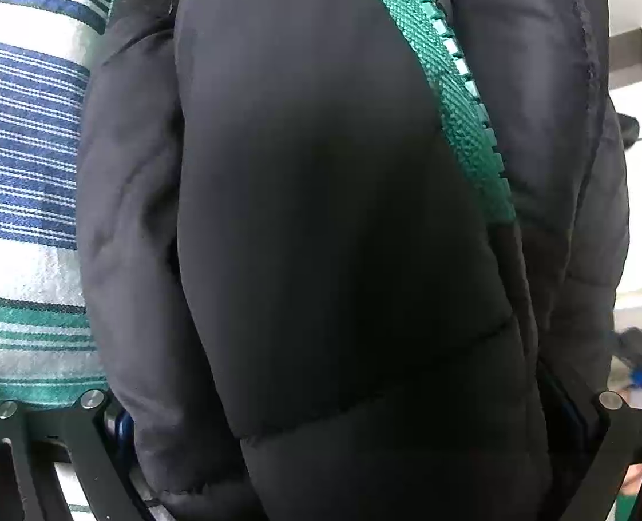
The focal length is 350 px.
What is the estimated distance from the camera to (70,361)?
0.105m

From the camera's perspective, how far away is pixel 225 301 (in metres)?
0.057

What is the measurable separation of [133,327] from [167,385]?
0.014 meters

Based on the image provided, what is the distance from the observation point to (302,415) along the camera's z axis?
56mm

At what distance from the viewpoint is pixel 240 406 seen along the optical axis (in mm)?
57

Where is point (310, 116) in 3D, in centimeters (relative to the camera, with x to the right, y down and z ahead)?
(-0.2, -2.4, 5.5)

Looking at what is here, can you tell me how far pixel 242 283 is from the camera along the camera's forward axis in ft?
0.185

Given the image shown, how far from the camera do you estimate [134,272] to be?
6.8 cm

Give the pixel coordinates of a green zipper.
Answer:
[427, 34]

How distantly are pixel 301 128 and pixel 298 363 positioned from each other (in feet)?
0.127

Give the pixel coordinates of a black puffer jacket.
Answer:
[341,200]

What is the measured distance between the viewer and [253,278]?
0.056m

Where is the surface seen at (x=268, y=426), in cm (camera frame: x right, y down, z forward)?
(-1.0, 2.9, 5.7)

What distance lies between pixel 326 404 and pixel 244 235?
31 mm

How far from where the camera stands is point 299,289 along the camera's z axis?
0.056 m

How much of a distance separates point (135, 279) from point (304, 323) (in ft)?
0.128
